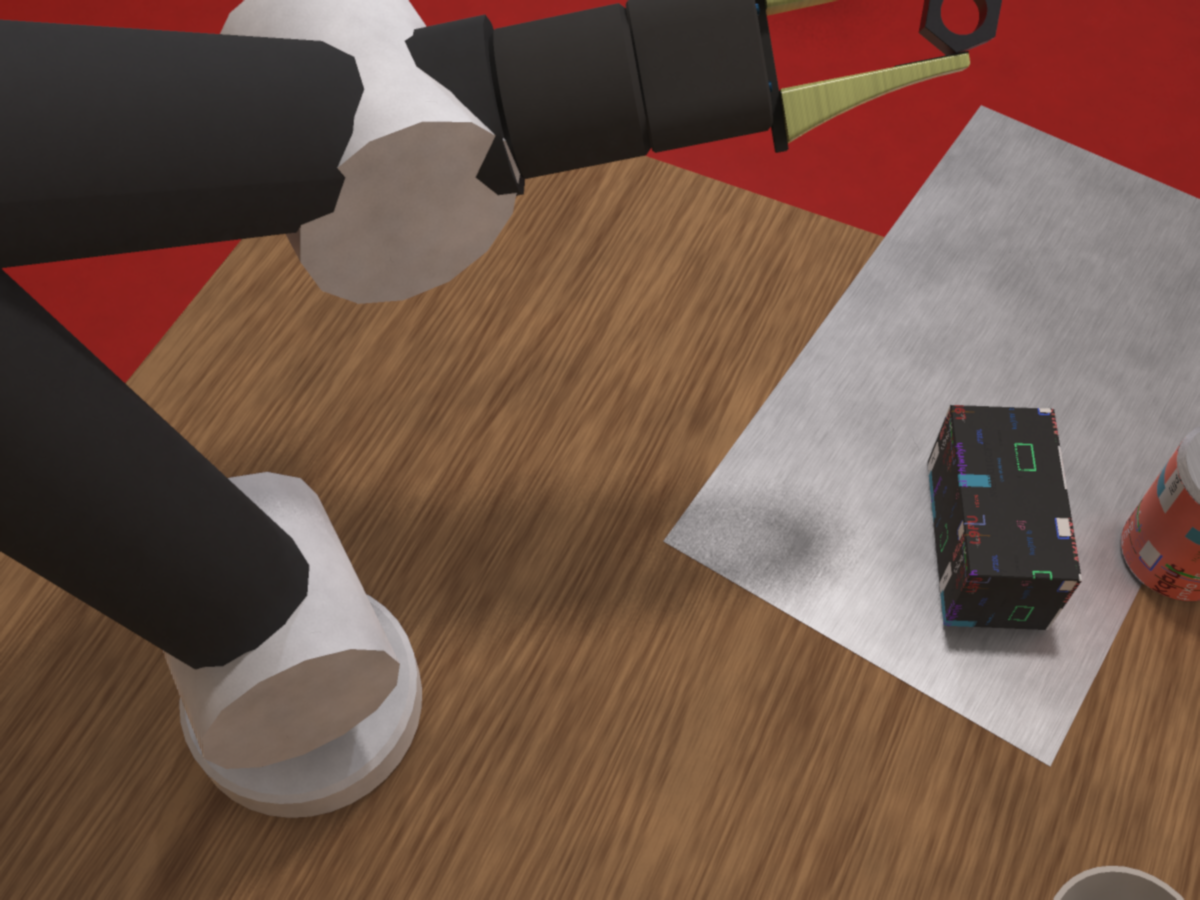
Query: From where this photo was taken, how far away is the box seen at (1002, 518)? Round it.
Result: 0.81 metres.
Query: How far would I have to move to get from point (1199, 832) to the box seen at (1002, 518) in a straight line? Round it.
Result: 0.22 metres.
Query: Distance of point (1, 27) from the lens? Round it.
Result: 0.44 metres.
